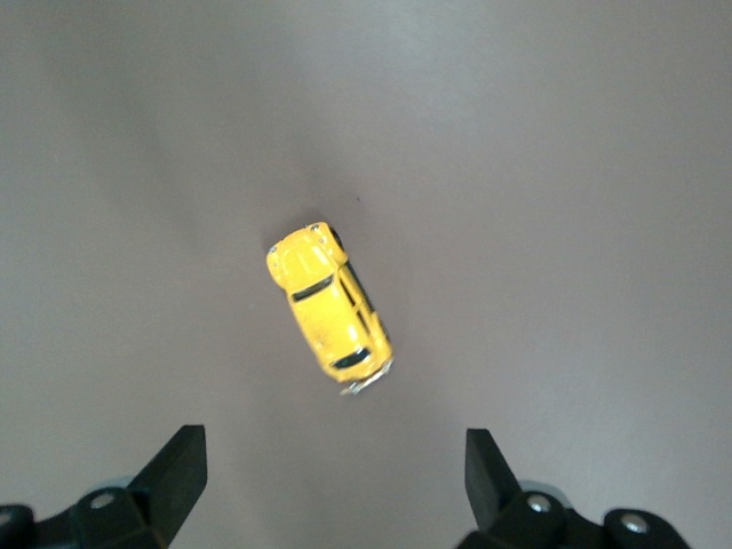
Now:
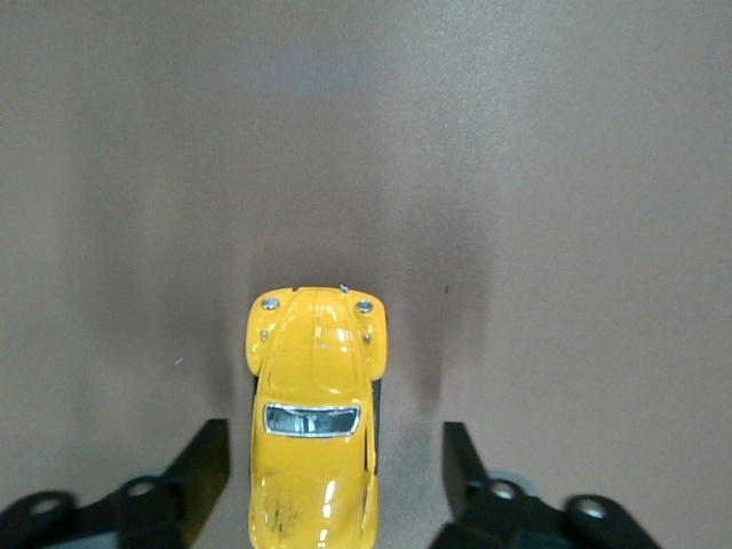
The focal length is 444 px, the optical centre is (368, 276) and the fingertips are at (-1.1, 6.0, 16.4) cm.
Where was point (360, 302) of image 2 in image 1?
[312, 227]
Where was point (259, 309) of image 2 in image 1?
[269, 255]
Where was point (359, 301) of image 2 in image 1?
[311, 226]
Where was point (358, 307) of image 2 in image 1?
[312, 229]
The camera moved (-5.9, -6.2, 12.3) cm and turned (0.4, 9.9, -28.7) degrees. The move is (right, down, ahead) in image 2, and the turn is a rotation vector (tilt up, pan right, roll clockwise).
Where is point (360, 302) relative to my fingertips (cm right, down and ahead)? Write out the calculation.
Match in image 1: (312, 227)
Lens distortion: small
With the camera's turn undone = (312, 227) rotated by (-0.4, -9.9, 28.7) degrees = (266, 188)
Shift in y = 188 - 302 = -114 px
Pixels from centre = 188 - 276 = -88 px
Depth = (focal length * move down - pixels from centre * move ahead) / shift = (444 * (-6.2) - (-88) * 12.3) / (-114) = (-2752.8 - (-1082.4)) / (-114) = -1670.4 / (-114) = 14.7 cm
Right of the camera = (x - centre x) * depth / focal length = (360 - 368) * 14.7 / 444 = -0.3 cm
Down from the camera = (y - centre y) * depth / focal length = (302 - 276) * 14.7 / 444 = 0.9 cm
From the fingertips = (right, down, depth) - fingertips = (-0.3, 0.9, 14.7) - (-1.1, 6.0, 16.4) = (0.8, -5.1, -1.7) cm
Would closing now pinch that exact spot? no
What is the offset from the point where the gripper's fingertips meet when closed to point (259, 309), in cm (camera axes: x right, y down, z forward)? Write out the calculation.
Match in image 1: (269, 255)
Lens distortion: small
With the camera's turn undone = (269, 255) rotated by (-0.4, -9.9, 28.7) degrees = (211, 190)
Shift in y = 190 - 309 = -119 px
Pixels from centre = 190 - 276 = -86 px
Depth = (focal length * move down - pixels from centre * move ahead) / shift = (444 * (-6.2) - (-86) * 12.3) / (-119) = (-2752.8 - (-1057.8)) / (-119) = -1695 / (-119) = 14.2 cm
Right of the camera = (x - centre x) * depth / focal length = (259 - 368) * 14.2 / 444 = -3.5 cm
Down from the camera = (y - centre y) * depth / focal length = (309 - 276) * 14.2 / 444 = 1.1 cm
From the fingertips = (right, down, depth) - fingertips = (-3.5, 1.1, 14.2) - (-1.1, 6.0, 16.4) = (-2.4, -4.9, -2.2) cm
Would closing now pinch that exact spot? no
